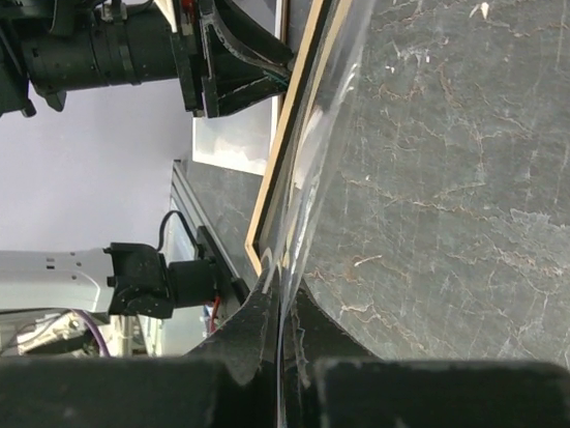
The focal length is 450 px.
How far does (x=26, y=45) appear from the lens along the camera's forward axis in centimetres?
31.6

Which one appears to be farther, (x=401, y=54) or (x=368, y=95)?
(x=368, y=95)

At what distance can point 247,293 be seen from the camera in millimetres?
538

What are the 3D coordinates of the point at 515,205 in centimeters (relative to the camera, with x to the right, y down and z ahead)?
(11.3, -0.4, 21.7)

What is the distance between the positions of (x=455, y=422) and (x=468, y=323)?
236mm

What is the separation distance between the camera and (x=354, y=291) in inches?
13.39

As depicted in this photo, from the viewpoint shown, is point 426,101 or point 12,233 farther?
point 12,233

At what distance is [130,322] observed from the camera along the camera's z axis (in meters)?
1.389

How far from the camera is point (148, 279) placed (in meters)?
0.534

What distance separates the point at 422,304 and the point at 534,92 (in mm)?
134

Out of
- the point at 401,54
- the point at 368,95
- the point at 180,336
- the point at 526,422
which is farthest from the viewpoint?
the point at 180,336

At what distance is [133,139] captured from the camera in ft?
2.619

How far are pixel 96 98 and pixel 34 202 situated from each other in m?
0.217

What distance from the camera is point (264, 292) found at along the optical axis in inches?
4.53

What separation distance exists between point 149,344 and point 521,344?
107.8 cm

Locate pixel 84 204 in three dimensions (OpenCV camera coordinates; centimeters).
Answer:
(-36.9, -1.7, 82.3)

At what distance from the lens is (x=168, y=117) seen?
2.641 ft
